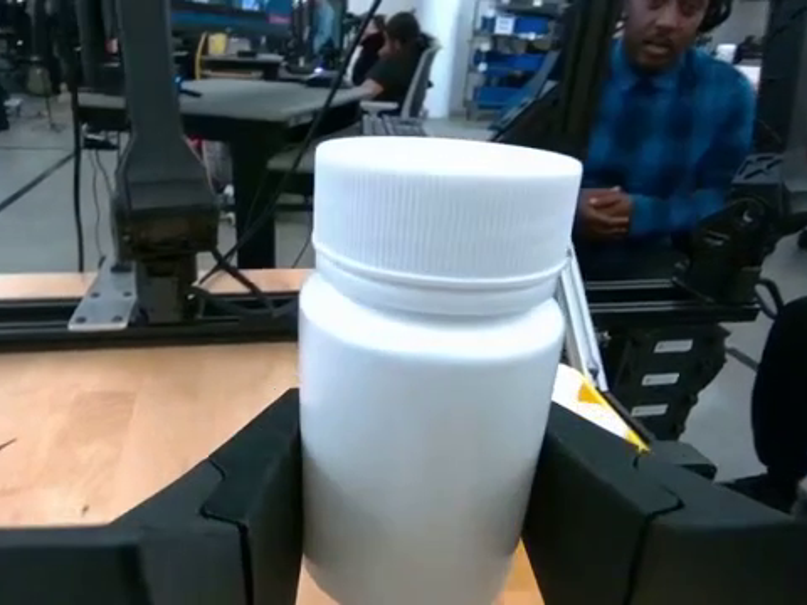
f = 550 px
(1) The white pill bottle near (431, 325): how do the jaws need to move on all three axes to get there? No need to be exact. Spell it out.
Solution: Right: zero millimetres, up: thirty-one millimetres and back: thirty-five millimetres
